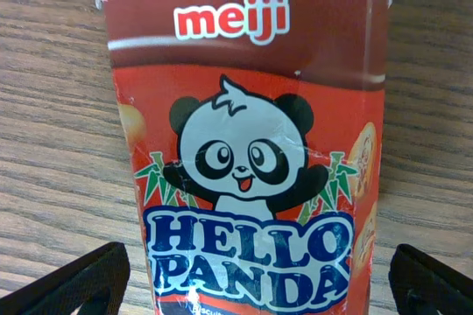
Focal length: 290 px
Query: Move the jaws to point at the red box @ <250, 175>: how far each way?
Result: Left 0.0 inches, up 1.6 inches.
